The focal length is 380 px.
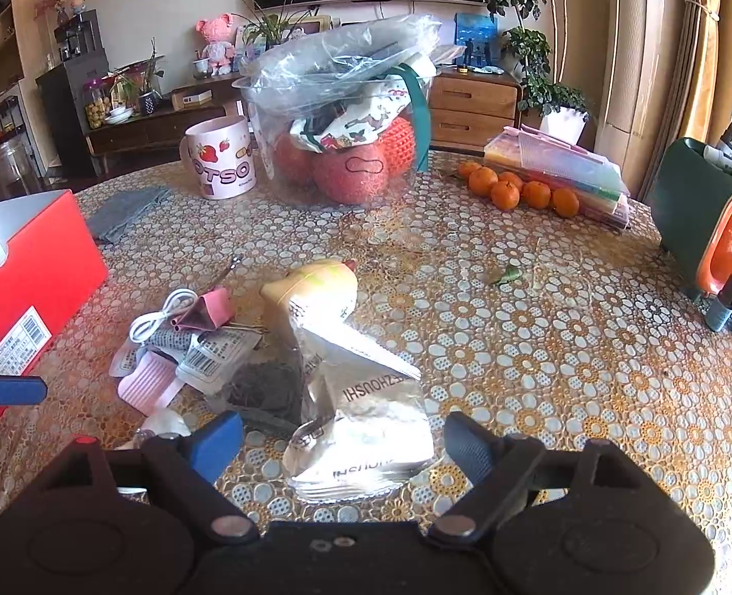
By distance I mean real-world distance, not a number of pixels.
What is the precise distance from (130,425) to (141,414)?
12mm

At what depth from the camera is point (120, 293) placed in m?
0.315

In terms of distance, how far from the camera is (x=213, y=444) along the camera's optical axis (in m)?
0.097

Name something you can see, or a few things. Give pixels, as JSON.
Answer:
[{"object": "crinkled silver foil packet", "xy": [361, 429]}]

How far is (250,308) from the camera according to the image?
0.293 metres

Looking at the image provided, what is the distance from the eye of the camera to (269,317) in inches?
9.56

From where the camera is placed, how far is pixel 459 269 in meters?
0.326

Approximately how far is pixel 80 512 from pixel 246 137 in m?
0.462

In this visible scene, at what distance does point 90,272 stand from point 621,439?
0.474m

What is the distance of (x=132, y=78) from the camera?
170.4 centimetres

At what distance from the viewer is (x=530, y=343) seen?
0.260 meters

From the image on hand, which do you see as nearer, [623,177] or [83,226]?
[83,226]

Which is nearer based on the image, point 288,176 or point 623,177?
point 288,176

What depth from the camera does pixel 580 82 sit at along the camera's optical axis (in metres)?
1.284

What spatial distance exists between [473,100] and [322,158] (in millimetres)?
1276

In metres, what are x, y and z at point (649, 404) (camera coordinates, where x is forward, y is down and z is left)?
(0.211, 0.072, -0.208)

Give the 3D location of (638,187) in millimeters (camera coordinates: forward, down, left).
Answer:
(1271, -495, -1170)

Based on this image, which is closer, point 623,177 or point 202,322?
point 202,322
